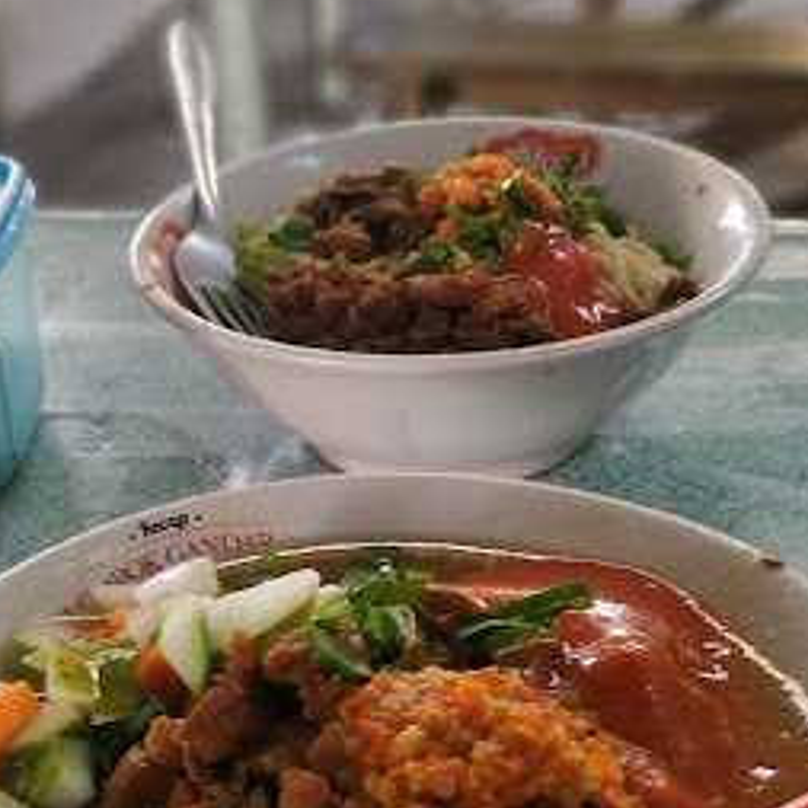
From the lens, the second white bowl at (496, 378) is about 55.0 cm away.
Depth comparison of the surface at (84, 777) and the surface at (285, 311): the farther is the surface at (285, 311).
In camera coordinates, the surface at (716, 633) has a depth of 48.2 cm.
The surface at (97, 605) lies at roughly 50.4 cm from the camera.
